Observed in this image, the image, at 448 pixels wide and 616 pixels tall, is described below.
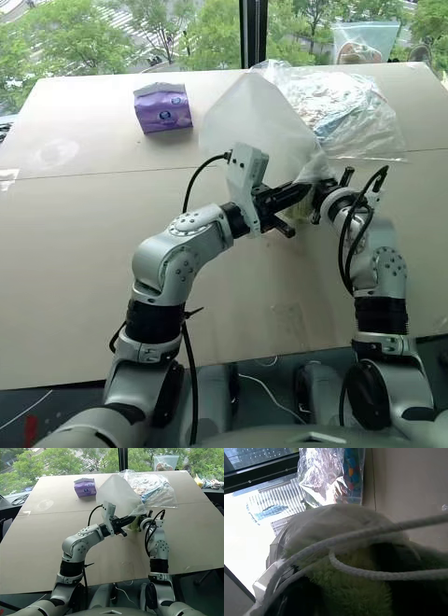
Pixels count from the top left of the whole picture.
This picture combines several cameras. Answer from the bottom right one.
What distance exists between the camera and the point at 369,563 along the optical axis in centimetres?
6.4

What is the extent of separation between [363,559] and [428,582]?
0.093 feet

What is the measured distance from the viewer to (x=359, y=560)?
0.207 feet

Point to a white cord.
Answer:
[364, 535]

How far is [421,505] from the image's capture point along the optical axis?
0.114m

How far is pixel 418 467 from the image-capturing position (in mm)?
105

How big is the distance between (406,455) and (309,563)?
0.115m

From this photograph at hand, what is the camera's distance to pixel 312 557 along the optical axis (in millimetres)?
62

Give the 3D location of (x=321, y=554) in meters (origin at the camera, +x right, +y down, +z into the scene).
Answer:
(-0.006, 0.011, 0.063)

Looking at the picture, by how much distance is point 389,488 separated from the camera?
145 millimetres

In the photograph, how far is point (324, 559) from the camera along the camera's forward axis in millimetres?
60

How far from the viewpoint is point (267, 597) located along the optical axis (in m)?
0.063

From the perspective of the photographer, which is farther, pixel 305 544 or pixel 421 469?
pixel 421 469

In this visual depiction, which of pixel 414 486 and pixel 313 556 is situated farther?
pixel 414 486

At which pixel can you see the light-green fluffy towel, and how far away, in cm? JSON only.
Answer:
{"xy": [353, 588], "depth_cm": 5.6}

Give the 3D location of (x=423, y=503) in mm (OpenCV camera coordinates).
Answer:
(73, -23, 112)

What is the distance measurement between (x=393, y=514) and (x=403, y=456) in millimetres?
58

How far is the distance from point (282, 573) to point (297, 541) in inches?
0.67

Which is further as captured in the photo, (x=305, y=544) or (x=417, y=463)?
(x=417, y=463)
